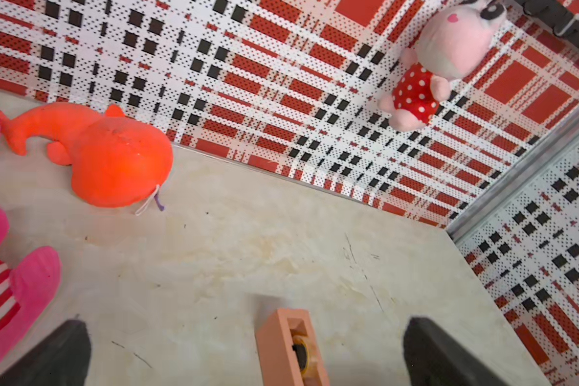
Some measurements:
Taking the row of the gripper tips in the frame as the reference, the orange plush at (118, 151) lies above it.
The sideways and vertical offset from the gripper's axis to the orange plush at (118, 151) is 15.2 centimeters to the left and 9.2 centimeters down.
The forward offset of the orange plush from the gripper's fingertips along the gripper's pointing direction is 28.8 centimeters.
